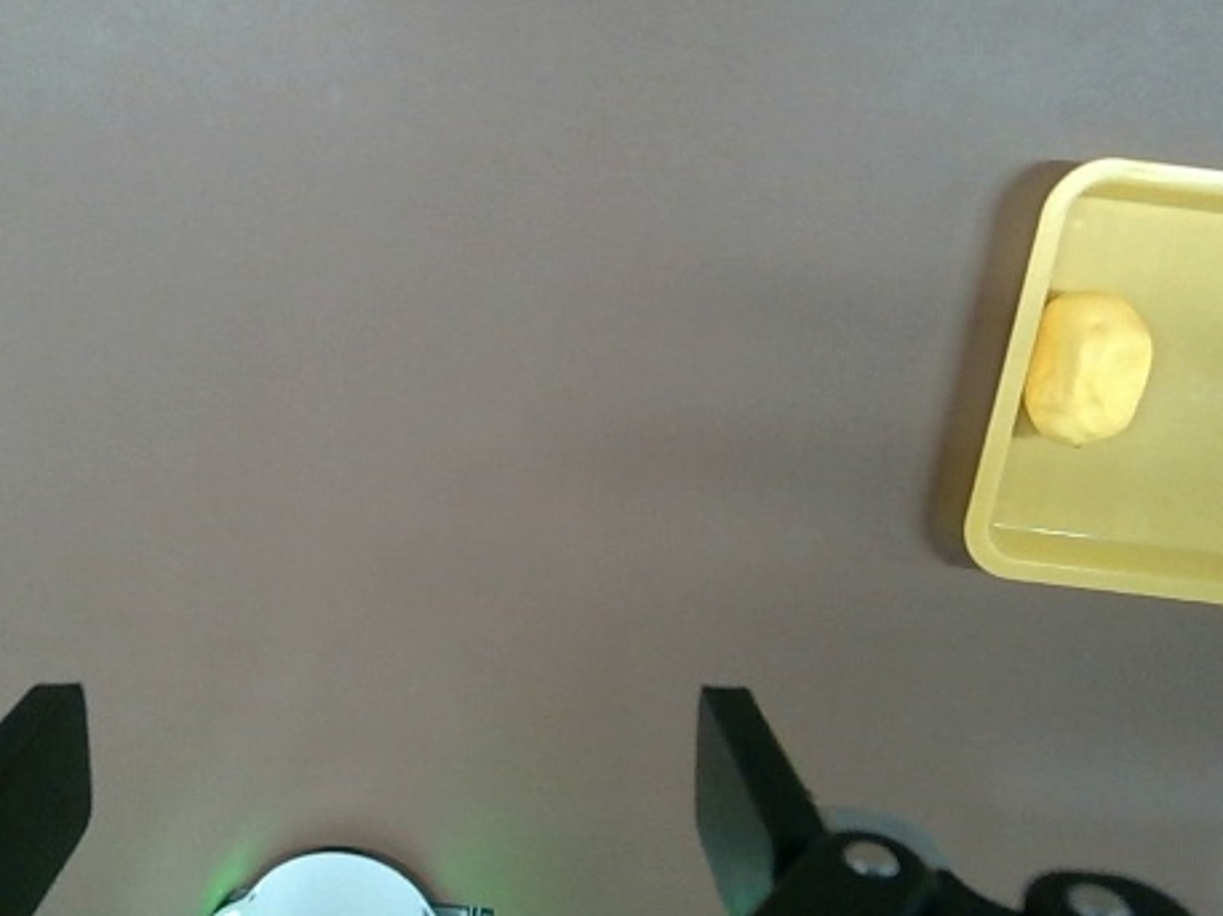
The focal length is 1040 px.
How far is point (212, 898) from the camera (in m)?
0.76
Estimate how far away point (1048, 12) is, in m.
0.60
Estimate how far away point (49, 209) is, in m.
0.65
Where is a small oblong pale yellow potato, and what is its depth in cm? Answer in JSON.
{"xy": [1088, 367], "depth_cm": 60.0}
